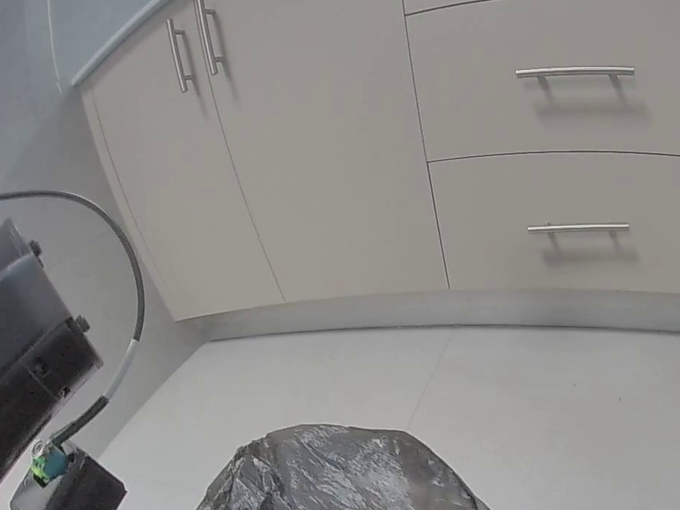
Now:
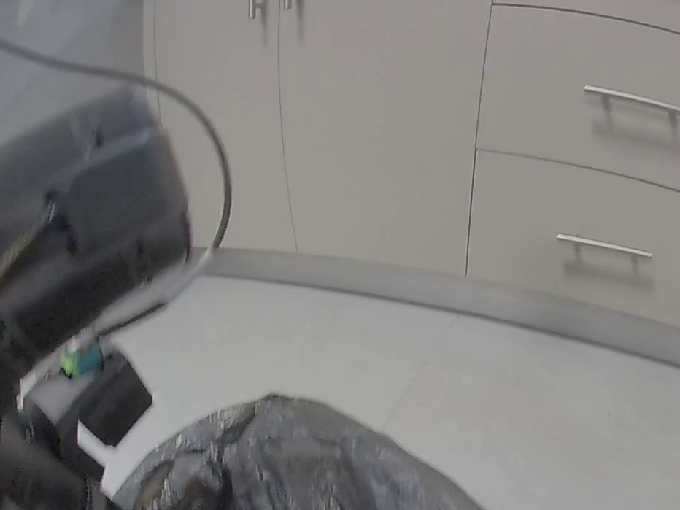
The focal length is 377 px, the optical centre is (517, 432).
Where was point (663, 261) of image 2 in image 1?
[642, 229]
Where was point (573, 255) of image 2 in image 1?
[549, 244]
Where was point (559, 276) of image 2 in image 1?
[540, 268]
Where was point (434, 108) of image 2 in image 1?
[376, 133]
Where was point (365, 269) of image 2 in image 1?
[353, 305]
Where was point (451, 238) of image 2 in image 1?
[426, 256]
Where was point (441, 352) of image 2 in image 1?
[440, 370]
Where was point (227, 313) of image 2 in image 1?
[232, 375]
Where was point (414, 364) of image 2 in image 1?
[415, 388]
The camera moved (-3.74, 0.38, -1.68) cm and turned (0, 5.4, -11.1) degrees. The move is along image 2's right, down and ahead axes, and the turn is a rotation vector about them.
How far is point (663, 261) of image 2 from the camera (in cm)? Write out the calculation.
Same point in image 1: (642, 229)
Lens distortion: too large to triangulate
Estimated depth ≈ 56.2 cm
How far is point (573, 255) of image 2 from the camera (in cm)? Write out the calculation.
Same point in image 1: (549, 244)
Lens distortion: too large to triangulate
Estimated depth ≈ 59.2 cm
